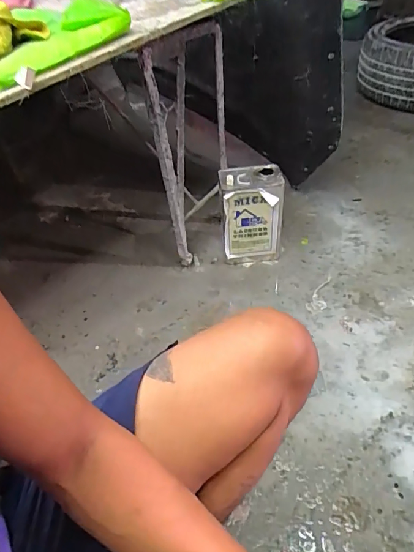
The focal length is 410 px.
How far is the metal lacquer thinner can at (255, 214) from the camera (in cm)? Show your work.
Endpoints: (251, 166), (251, 262)
Real size: about 25.7 cm
Size in the image = 262 - 166 = 96 px
Distance from the camera = focal length * real size / size in the image = 410 * 25.7 / 96 = 109.8 cm
